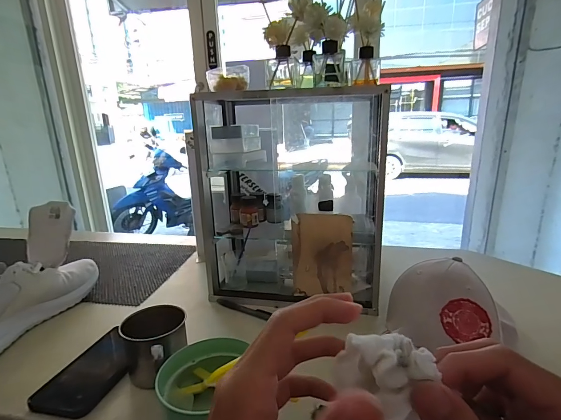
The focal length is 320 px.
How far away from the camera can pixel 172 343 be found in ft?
1.334

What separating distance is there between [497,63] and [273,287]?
1786 mm

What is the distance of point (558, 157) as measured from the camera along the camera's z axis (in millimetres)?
1626

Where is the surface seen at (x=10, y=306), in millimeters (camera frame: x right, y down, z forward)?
(-394, 142, 482)

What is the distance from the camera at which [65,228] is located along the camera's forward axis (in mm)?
601

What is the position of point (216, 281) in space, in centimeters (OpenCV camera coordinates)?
(-11.9, 13.4, 60.4)

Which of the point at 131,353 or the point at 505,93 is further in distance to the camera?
the point at 505,93

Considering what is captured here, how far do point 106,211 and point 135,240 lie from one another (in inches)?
47.40

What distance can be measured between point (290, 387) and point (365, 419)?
10.9 centimetres

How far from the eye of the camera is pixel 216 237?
0.595 m

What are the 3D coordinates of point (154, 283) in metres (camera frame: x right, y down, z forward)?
(-0.258, 0.153, 0.668)

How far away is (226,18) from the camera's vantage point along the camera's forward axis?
1.539 meters

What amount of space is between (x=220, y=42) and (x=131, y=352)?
1.540 metres

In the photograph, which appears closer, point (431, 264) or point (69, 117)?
point (431, 264)

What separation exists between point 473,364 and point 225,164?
0.538 meters

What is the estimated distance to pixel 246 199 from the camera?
0.626 meters

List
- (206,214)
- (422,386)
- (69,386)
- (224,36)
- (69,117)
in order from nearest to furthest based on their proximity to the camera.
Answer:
(422,386) < (69,386) < (206,214) < (224,36) < (69,117)

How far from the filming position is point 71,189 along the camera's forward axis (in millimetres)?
2393

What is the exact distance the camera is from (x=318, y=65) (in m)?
0.474

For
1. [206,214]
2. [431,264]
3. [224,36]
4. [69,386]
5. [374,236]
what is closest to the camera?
[69,386]

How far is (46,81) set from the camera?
7.087 feet

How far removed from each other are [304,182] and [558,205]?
5.394ft

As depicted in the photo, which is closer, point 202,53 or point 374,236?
point 374,236
